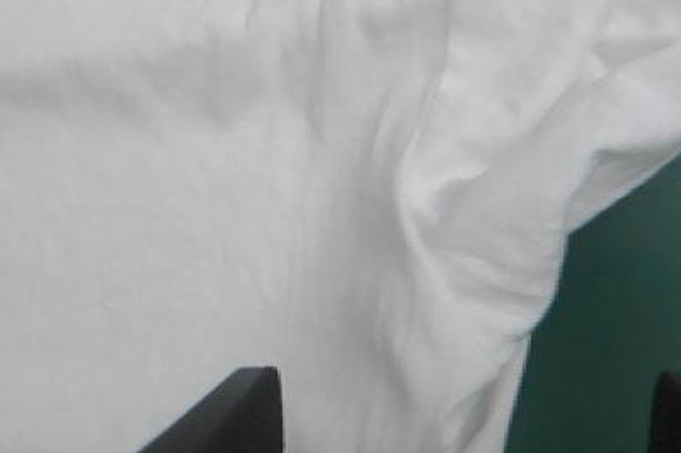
<question>Would a 20 centimetres advance of the TCP along its approach vector fall short of the T-shirt at column 492, row 251? Reply YES or NO.</question>
<answer>NO</answer>
